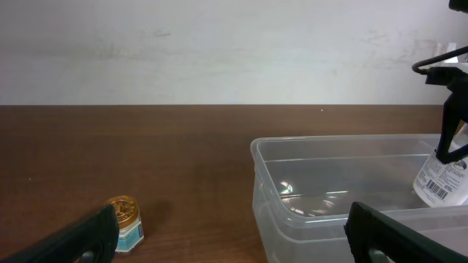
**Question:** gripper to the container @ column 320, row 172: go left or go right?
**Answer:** right

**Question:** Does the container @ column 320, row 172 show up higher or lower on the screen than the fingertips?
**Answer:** higher

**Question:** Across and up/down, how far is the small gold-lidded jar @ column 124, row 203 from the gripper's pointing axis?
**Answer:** left: 11.6 centimetres, down: 10.5 centimetres

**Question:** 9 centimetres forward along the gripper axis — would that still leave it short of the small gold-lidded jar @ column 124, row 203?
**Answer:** yep

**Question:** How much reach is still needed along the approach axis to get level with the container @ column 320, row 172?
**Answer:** 20.3 centimetres

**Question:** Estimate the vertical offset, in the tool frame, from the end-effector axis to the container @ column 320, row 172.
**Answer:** down: 12.6 centimetres

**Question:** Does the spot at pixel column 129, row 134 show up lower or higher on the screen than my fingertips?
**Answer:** higher

